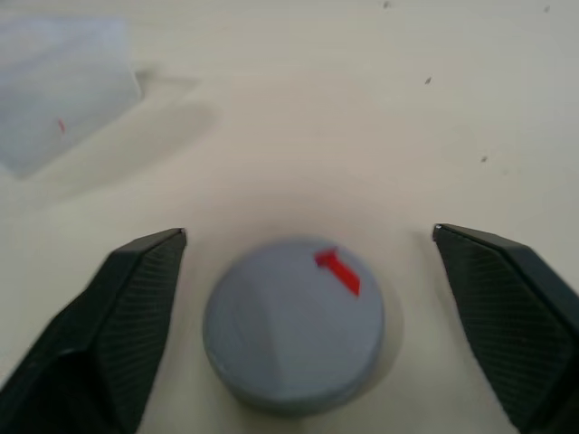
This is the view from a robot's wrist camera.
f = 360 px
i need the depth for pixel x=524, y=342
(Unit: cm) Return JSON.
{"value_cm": 6.5}
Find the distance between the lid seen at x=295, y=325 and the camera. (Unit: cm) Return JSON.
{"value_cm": 7.9}
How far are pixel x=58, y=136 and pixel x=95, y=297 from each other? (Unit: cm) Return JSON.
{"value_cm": 13.2}
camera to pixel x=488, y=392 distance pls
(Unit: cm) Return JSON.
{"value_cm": 7.8}
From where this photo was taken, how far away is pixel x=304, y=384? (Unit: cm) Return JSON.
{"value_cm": 7.3}
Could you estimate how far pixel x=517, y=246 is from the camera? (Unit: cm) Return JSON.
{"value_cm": 7.3}
